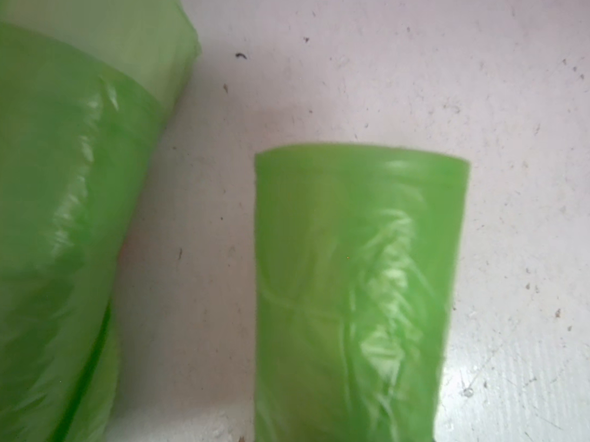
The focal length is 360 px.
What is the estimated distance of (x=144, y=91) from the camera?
4.03 inches

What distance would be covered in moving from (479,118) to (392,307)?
0.405ft

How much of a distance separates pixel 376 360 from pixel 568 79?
0.556ft

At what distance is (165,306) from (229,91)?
0.07 metres

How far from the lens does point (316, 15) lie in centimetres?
14.2

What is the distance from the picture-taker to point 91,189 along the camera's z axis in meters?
0.10

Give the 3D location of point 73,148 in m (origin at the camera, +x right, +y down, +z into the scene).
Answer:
(-0.053, -0.016, 0.095)

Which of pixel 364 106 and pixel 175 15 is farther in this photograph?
pixel 364 106

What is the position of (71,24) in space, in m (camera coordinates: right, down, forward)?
(-0.051, -0.042, 0.093)

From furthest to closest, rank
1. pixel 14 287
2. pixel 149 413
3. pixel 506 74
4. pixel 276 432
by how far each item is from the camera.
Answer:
pixel 506 74 > pixel 149 413 > pixel 14 287 > pixel 276 432

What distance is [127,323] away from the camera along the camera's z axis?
130 millimetres

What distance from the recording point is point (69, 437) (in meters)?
0.10

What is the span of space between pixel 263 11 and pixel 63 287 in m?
0.11

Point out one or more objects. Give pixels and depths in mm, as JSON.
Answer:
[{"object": "green roll", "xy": [356, 307], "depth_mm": 58}]

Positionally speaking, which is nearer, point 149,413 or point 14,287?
point 14,287

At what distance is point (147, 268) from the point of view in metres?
0.13

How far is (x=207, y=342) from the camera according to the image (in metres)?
0.13

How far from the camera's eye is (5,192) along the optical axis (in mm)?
93
